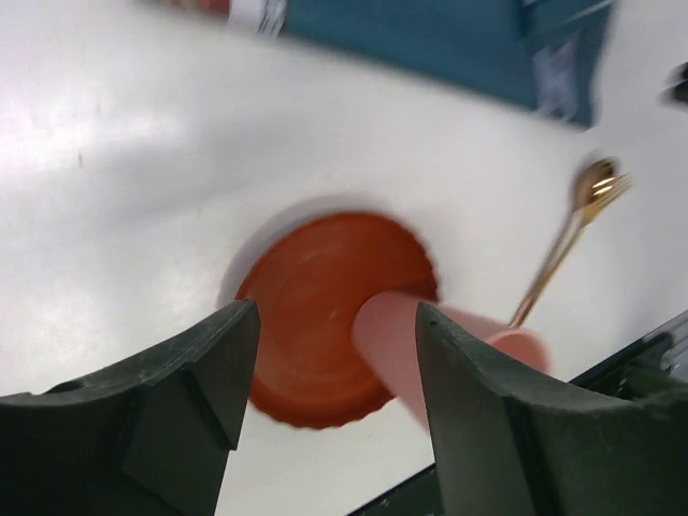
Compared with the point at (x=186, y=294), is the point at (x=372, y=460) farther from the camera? yes
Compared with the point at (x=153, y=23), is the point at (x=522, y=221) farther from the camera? yes
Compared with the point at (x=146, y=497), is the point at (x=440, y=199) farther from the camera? yes
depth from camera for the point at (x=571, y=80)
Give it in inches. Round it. 15 inches
